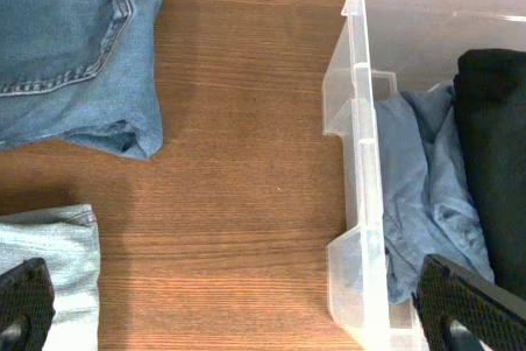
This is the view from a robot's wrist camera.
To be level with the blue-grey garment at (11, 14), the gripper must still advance 286 millimeters.
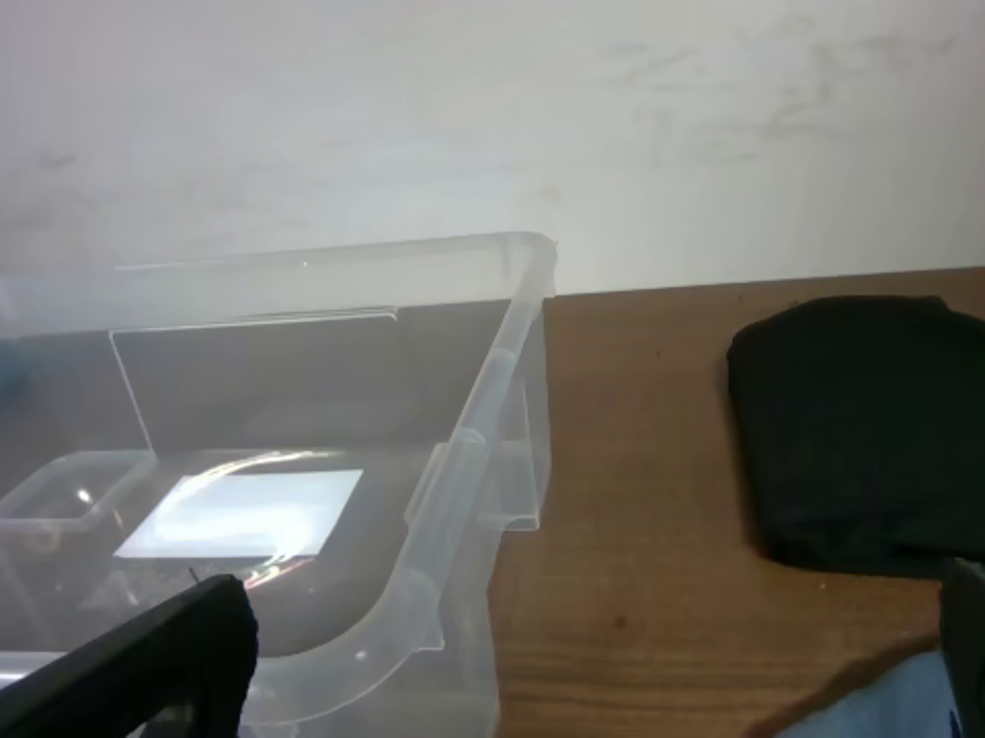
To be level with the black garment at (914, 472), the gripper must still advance 203 millimeters.
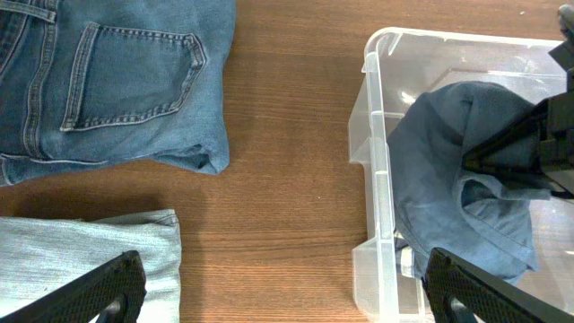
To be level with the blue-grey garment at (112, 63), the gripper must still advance 286 millimeters.
